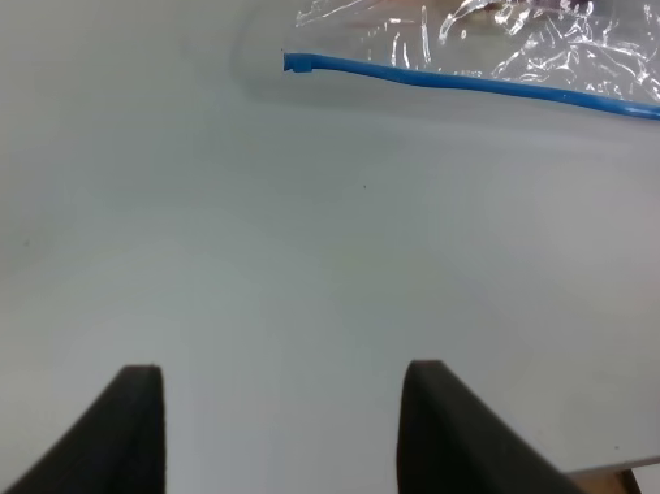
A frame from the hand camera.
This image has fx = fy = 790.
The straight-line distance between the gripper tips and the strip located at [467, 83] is forty-three centimetres.
